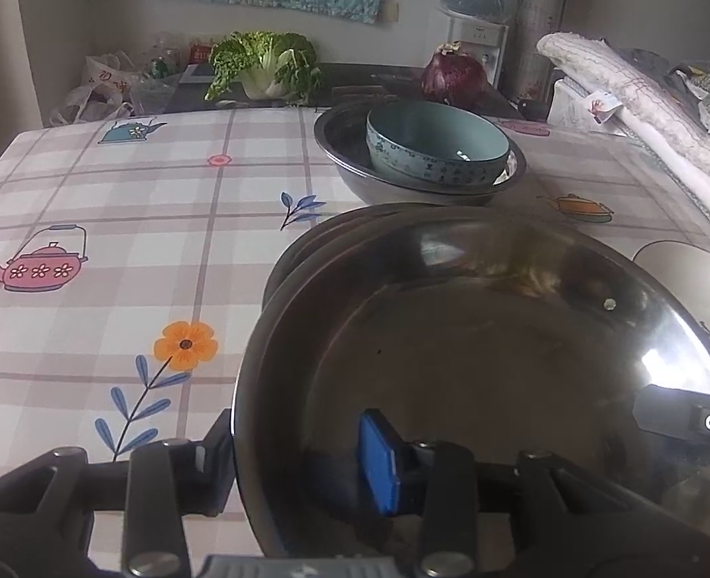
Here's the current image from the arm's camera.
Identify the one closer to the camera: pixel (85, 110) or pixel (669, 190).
pixel (669, 190)

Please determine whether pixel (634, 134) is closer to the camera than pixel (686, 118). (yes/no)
No

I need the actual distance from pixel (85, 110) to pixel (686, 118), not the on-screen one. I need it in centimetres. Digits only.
177.2

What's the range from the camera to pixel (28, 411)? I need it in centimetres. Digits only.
21.0

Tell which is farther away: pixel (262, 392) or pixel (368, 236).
pixel (368, 236)

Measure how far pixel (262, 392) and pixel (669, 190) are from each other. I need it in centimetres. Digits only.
54.6

